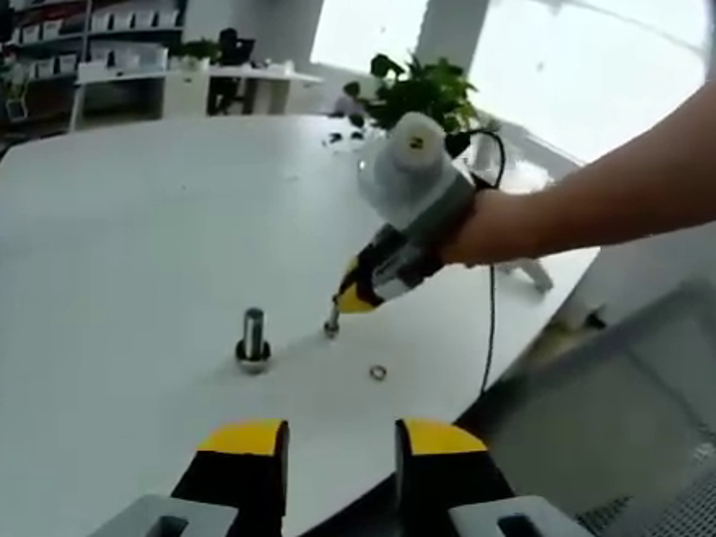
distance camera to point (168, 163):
67 cm
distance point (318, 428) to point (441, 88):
99 cm
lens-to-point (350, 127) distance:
133 cm
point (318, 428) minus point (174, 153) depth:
-44 cm
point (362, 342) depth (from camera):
39 cm
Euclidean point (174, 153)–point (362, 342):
67 cm
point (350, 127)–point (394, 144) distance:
122 cm
